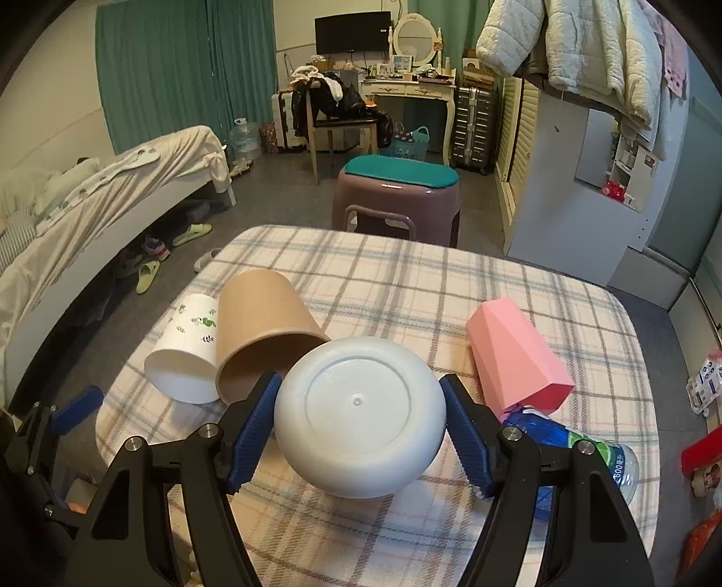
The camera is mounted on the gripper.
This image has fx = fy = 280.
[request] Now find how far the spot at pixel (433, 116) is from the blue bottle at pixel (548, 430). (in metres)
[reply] Estimated: 2.413m.
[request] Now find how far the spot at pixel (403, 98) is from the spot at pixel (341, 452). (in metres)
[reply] Estimated: 2.505m.
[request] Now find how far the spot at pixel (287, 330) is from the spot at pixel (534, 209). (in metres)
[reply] Estimated: 1.163m.
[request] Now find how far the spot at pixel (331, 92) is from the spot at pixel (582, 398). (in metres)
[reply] Estimated: 1.783m.
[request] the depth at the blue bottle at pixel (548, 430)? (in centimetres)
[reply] Around 12.0cm.
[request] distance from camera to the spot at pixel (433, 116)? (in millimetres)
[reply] About 1857mm from the camera.
